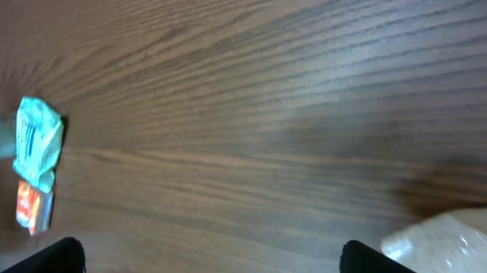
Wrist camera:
left or right to line up w/ the small orange packet at pixel (33, 207)?
A. right
B. left
B. left
Does reaching the teal wipes packet at pixel (39, 124) mean moving the hand left or right?
A. left
B. right
A. left
What's the depth to the small orange packet at pixel (33, 207)?
A. 40.2 cm
B. 21.1 cm
C. 76.7 cm
D. 11.1 cm
A. 40.2 cm
how far ahead along the gripper direction is the teal wipes packet at pixel (39, 124)
A. 26.3 cm
B. 2.7 cm
C. 12.3 cm
D. 5.7 cm
A. 26.3 cm
